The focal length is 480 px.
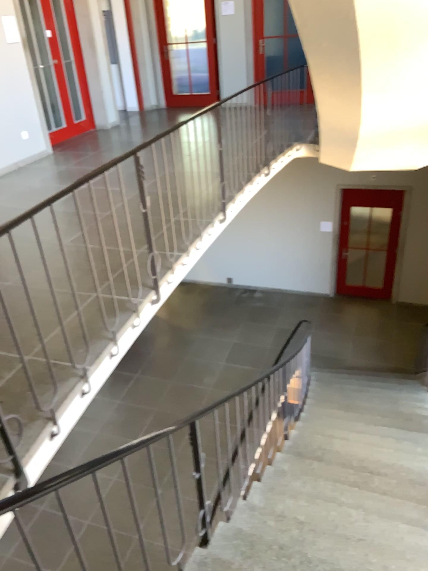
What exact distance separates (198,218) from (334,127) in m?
1.50

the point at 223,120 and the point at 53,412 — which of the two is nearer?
the point at 53,412

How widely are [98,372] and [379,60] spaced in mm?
2384

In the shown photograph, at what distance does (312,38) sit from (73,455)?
261 cm

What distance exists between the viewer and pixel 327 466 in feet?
12.5

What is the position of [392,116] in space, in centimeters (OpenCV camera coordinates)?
(140, -128, 375)

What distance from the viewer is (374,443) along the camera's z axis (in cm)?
439

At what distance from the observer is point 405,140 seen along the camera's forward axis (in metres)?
4.20

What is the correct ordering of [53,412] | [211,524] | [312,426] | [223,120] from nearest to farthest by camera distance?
1. [53,412]
2. [211,524]
3. [223,120]
4. [312,426]

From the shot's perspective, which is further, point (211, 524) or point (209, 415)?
point (211, 524)

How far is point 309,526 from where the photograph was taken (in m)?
2.87

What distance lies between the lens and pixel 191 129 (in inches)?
137

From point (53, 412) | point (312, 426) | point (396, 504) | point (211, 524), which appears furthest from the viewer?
point (312, 426)

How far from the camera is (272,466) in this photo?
3689 mm

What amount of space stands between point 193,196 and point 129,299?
39.7 inches

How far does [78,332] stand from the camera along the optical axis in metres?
2.75

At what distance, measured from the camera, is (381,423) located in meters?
4.93

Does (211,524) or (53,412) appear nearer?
(53,412)

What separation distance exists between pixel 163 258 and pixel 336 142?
7.20 feet

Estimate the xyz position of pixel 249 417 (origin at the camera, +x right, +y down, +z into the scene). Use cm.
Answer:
(23, 88, 307)

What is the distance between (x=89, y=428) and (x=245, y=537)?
44.1 inches

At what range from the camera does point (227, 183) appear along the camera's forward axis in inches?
166

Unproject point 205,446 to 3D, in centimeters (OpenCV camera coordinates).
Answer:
(-4, 88, 254)
